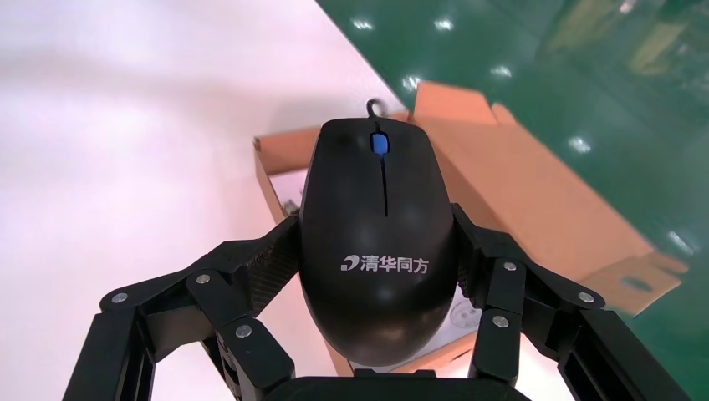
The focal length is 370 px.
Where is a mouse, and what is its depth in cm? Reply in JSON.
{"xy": [377, 233], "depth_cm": 12.4}
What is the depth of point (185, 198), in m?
0.368
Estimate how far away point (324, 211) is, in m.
0.131
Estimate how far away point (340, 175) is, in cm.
13.7
